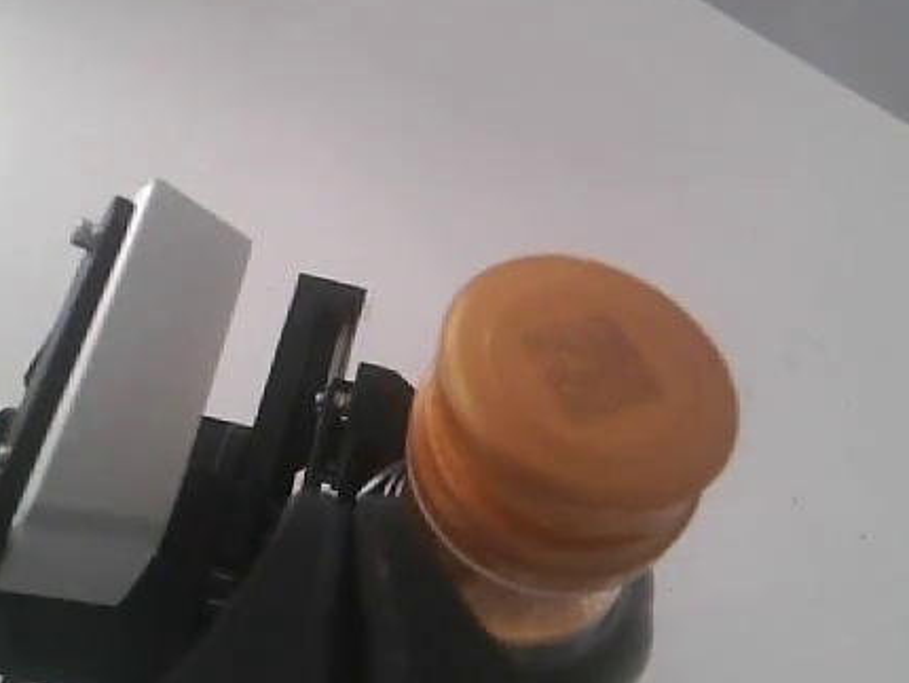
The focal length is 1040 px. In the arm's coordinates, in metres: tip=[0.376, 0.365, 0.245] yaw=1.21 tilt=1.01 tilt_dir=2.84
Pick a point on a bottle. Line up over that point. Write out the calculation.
Bottle: at (573, 409)
Going straight down, the gripper lands: below the picture
Gap right in the picture ≈ 0.029 m
Gap up in the picture ≈ 0.022 m
Picture right, in the arm's axes = (cos(yaw), sin(yaw)) = (cos(1.21), sin(1.21)) = (0.353, 0.936)
Picture up, in the arm's axes = (-sin(yaw), cos(yaw)) = (-0.936, 0.353)
Move = gap right * picture right + gap up * picture up = 0.029 * (0.353, 0.936) + 0.022 * (-0.936, 0.353) = (-0.010, 0.035) m
Target = tip + move = (0.376, 0.365) + (-0.010, 0.035) = (0.366, 0.400) m
Distance to move = sqrt((-0.010)^2 + 0.035^2) = 0.036 m
Lined up already (within 0.02 m)? 0.036 >= 0.02, so no
